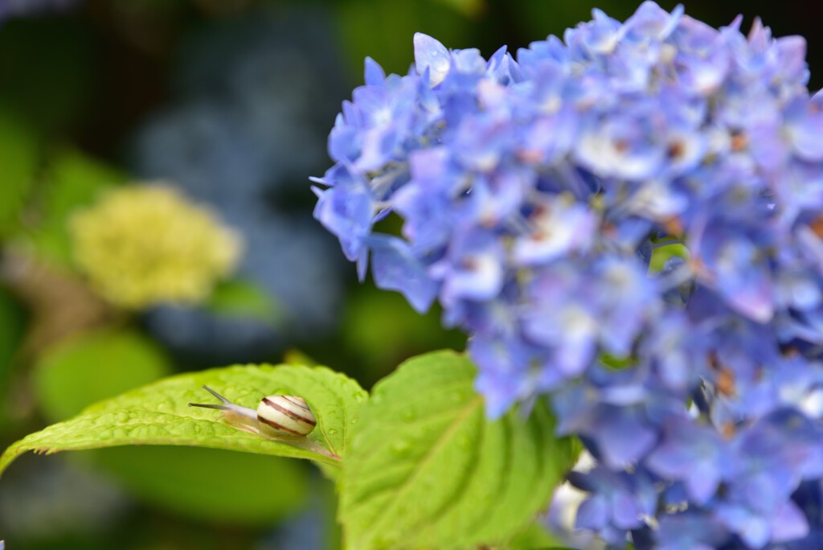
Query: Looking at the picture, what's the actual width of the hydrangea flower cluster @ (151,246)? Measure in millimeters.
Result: It measures about 65 millimeters.
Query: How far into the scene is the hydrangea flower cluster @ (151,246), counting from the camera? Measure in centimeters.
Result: The depth is 49.4 centimeters.
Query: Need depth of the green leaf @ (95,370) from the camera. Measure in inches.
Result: It's roughly 19.4 inches from the lens.
